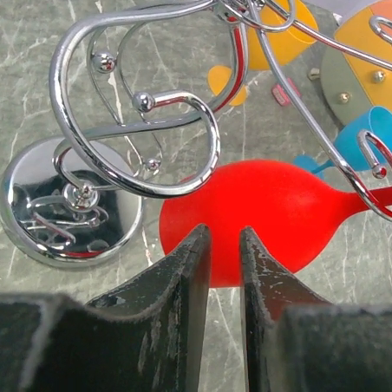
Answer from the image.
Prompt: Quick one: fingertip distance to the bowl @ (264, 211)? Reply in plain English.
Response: It measures 52 millimeters.

